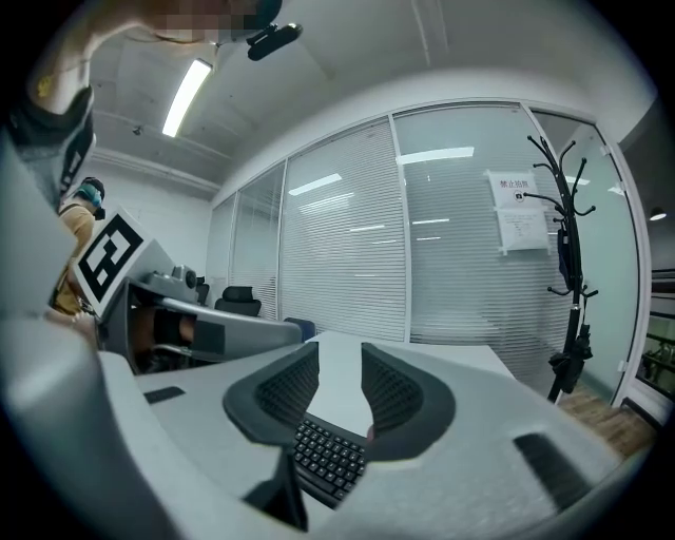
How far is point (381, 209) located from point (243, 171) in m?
2.236

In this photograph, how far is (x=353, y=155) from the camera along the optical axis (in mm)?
1065

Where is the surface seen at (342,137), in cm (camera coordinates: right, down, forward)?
(1.3, -107.4, 113.6)

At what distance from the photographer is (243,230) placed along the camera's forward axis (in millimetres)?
1786

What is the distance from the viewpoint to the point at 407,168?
86.2 centimetres

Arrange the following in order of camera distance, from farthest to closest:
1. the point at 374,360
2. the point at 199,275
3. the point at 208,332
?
the point at 199,275 > the point at 374,360 > the point at 208,332

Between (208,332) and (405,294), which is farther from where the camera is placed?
(405,294)

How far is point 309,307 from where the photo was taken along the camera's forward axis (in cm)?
115.2

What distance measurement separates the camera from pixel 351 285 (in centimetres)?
99.9

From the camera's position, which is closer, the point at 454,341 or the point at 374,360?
the point at 374,360

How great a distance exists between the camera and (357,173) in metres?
1.041

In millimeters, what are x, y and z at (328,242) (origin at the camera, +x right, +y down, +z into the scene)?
(-86, -153, 1113)

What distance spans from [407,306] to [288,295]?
36.55 inches

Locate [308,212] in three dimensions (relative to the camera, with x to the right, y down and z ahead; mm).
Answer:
(-261, -413, 1231)

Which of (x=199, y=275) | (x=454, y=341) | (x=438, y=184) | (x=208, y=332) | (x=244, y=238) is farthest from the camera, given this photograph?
(x=199, y=275)

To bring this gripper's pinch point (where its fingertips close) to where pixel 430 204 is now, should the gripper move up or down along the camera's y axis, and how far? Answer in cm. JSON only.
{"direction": "up", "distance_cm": 39.0}

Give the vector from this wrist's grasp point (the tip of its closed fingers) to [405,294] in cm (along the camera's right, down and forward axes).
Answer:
(36.9, 12.2, 72.7)

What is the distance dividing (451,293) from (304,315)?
1008 mm

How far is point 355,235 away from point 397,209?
304mm

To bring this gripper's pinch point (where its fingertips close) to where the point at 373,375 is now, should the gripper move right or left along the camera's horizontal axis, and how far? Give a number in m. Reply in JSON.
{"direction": "right", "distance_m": 0.029}

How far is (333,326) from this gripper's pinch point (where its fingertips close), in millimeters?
1008

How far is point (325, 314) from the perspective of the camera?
1079mm

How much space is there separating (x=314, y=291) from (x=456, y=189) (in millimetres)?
1127

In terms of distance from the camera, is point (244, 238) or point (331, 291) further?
point (244, 238)

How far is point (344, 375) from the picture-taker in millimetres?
511

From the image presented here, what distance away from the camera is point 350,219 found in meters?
1.038

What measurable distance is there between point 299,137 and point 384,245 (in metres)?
1.490
